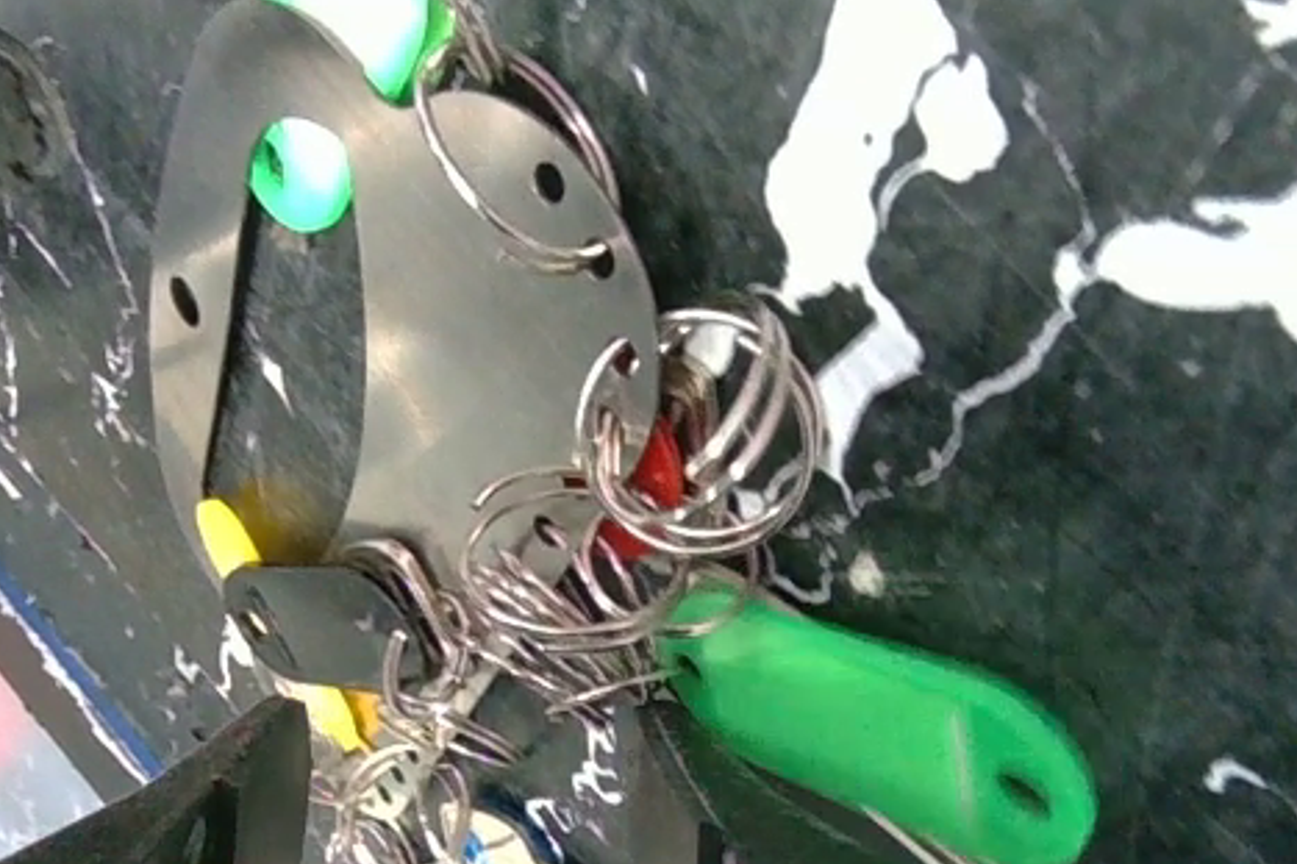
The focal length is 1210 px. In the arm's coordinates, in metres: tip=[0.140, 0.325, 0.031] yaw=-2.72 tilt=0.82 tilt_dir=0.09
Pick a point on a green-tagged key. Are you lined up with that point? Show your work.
Green-tagged key: pixel (887, 726)
Spot straight below the gripper: (534, 672)
Error right in the picture ~ 0.047 m
Error up in the picture ~ 0.022 m, after correcting for the viewing angle (in raw pixels, the point is below the landing spot)
Picture right, in the arm's axes = (cos(yaw), sin(yaw)) = (cos(-2.72), sin(-2.72)) = (-0.912, -0.409)
Picture up, in the arm's axes = (-sin(yaw), cos(yaw)) = (0.409, -0.912)
Move = error right * picture right + error up * picture up = 0.047 * (-0.912, -0.409) + 0.022 * (0.409, -0.912) = (-0.034, -0.039) m
Target = tip + move = (0.140, 0.325) + (-0.034, -0.039) = (0.106, 0.286) m
Distance to move = sqrt((-0.034)**2 + (-0.039)**2) = 0.052 m
Lined up (within 0.02 m)? 0.052 >= 0.02, so no
